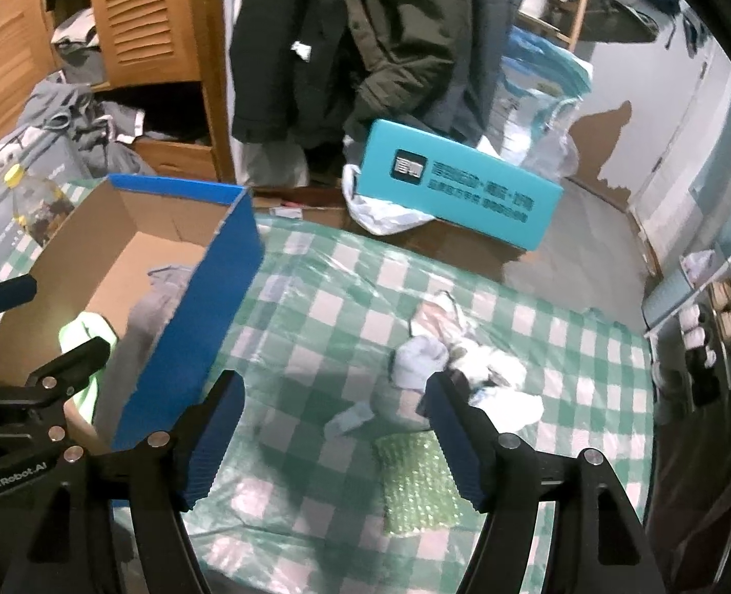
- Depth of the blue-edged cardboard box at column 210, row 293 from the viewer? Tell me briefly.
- 25.1 centimetres or so.
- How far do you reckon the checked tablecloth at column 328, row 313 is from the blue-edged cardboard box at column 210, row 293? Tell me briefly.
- Just about 13.1 centimetres.
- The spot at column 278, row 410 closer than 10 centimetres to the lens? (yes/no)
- No
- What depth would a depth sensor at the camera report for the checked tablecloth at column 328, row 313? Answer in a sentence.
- Its depth is about 34.0 centimetres.
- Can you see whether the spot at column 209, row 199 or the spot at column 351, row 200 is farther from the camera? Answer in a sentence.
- It's the spot at column 351, row 200.
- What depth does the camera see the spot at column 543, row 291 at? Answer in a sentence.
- That's 91.2 centimetres.
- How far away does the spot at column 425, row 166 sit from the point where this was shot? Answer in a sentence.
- The spot at column 425, row 166 sits about 47.1 centimetres away.
